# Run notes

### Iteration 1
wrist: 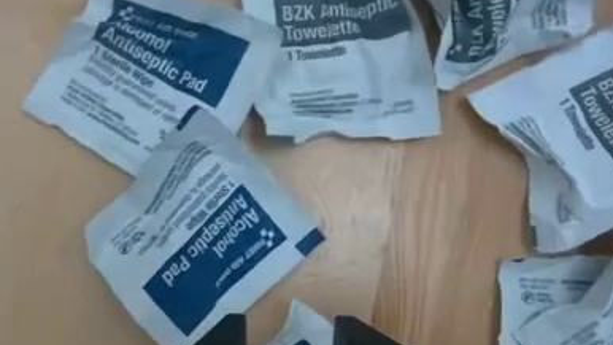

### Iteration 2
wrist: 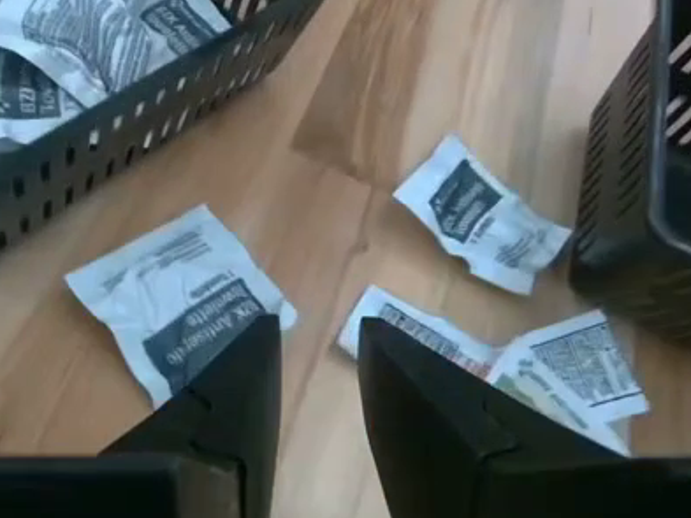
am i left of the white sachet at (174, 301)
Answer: No.
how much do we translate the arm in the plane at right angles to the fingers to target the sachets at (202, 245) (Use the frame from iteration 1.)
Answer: 0.8 inches to the left, 0.4 inches up.
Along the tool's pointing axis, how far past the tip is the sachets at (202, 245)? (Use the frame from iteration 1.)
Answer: 1.0 inches.
